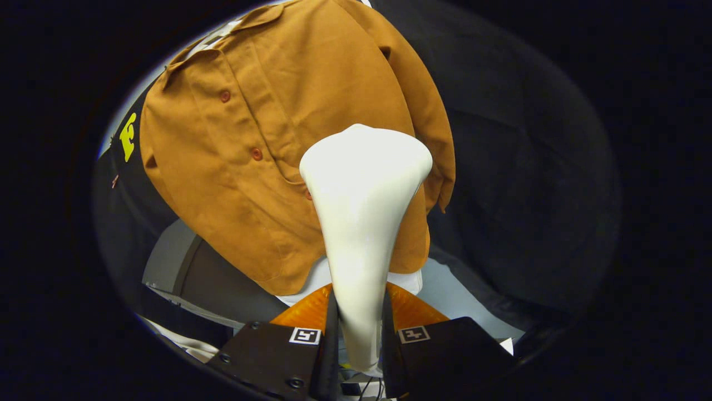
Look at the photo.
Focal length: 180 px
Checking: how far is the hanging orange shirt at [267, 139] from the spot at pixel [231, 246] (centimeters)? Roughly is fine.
20
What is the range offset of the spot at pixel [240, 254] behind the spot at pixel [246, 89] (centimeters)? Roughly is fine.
12
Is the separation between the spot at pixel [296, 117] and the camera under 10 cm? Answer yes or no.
no
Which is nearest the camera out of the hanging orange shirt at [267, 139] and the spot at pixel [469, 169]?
hanging orange shirt at [267, 139]
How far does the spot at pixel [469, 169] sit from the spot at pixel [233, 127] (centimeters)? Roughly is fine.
72
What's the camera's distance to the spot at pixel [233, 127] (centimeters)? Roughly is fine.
15
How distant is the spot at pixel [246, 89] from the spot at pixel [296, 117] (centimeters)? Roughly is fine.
8
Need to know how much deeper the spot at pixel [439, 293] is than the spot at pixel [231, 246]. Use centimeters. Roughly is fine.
71
